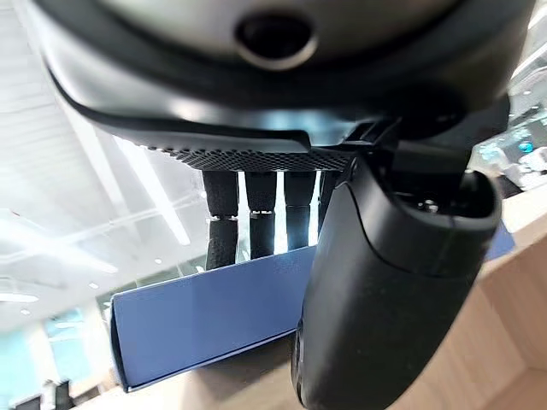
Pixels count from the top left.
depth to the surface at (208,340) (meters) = 0.10
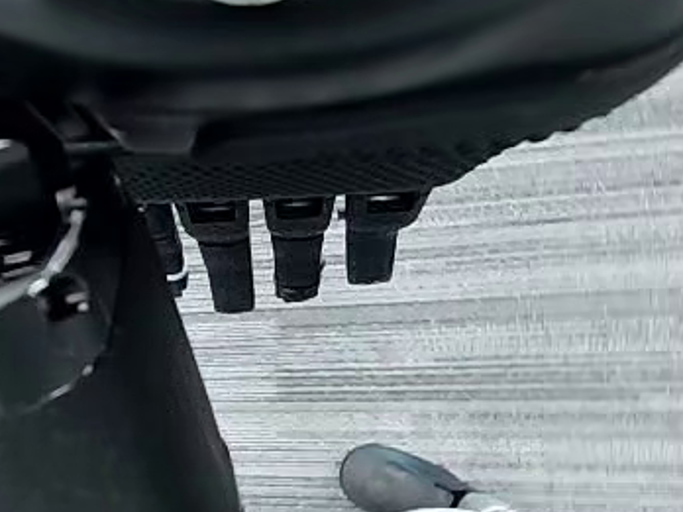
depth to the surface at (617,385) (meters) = 0.59
